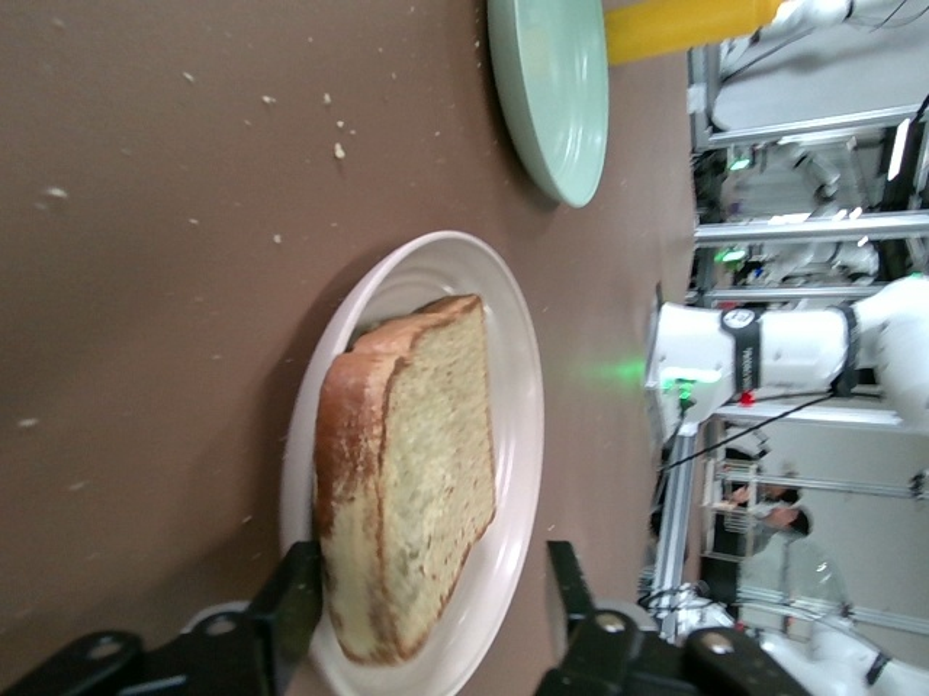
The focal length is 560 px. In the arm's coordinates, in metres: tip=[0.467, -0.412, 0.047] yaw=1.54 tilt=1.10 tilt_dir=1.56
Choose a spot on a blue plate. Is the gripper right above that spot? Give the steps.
Blue plate: at (546, 42)
Where the gripper would land: (394, 557)
Offset right in the image ≈ 0.244 m
Offset up in the image ≈ 0.260 m
Image right, in the arm's axes = (cos(yaw), sin(yaw)) = (cos(1.54), sin(1.54)) = (0.031, 1.000)
Image up, in the arm's axes = (-sin(yaw), cos(yaw)) = (-1.000, 0.031)
Move = offset right × image right + offset up × image up = 0.244 × (0.031, 1.000) + 0.260 × (-1.000, 0.031) = (-0.252, 0.252) m
Target = tip + move = (0.467, -0.412) + (-0.252, 0.252) = (0.215, -0.160) m
Length of the move = √((-0.252)² + 0.252²) = 0.356 m
Lined up (within 0.02 m)? 0.356 ≥ 0.02, so no
